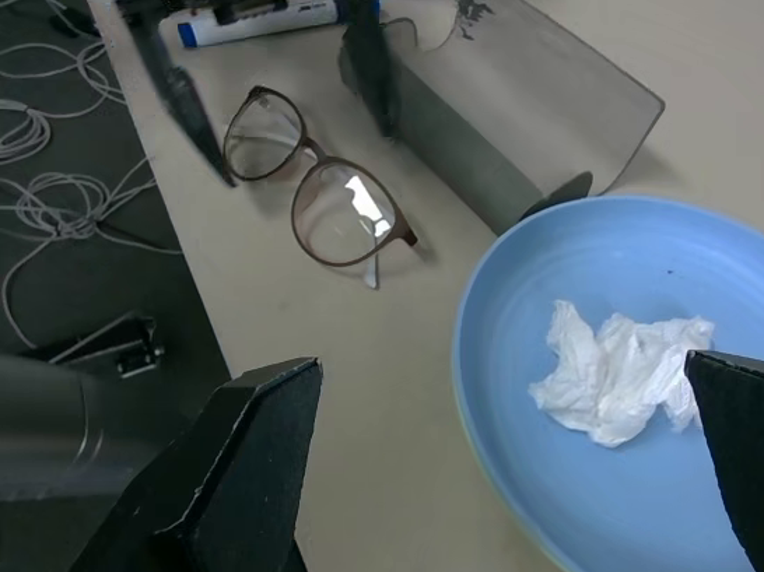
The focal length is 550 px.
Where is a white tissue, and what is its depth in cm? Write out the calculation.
Pixel: (612, 378)
Edge pixels: (610, 446), (626, 317)
Span in the image = √((626 - 610)² + (446 - 317)²) = 130 px
Physical span ≈ 5.3 cm
Distance from the camera = focal length · physical span / span in the image = 550 · 5.3 / 130 = 22.4 cm
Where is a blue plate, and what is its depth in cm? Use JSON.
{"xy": [631, 518], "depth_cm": 20.0}
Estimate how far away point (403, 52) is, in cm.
33.6
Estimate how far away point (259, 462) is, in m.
0.07
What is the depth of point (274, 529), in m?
0.08
